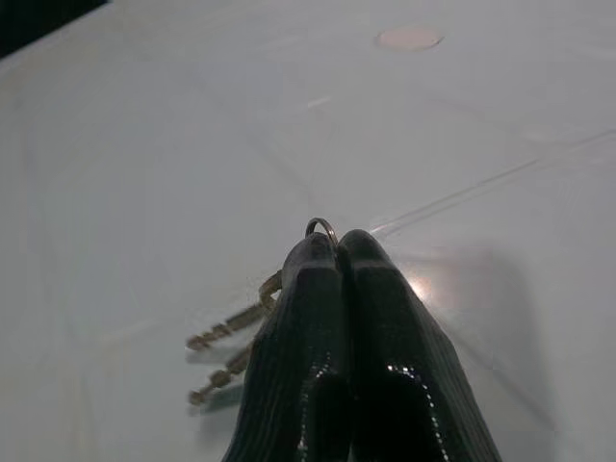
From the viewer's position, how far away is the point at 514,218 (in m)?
0.156

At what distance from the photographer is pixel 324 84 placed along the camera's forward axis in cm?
26.4

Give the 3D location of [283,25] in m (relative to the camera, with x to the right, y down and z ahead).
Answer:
(-0.020, -0.185, 0.366)

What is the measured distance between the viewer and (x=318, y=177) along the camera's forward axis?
0.626 feet

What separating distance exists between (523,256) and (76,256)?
0.180 metres

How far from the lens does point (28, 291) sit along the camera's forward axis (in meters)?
0.160

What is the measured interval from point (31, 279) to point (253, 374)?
148mm

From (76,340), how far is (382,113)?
0.186 metres

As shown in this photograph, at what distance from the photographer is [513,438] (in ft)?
0.328

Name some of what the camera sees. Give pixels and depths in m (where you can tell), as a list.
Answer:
- ring (321, 226)
- keys (236, 363): 0.122 m

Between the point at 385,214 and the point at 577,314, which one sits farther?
the point at 385,214

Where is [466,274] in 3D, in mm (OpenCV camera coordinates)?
(57, 18, 139)

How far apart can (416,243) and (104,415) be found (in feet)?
0.393

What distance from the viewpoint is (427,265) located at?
14.4 cm

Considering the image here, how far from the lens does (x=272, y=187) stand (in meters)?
0.189

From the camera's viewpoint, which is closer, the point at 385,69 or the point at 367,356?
the point at 367,356

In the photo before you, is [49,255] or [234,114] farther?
[234,114]

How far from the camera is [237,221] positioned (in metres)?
0.174
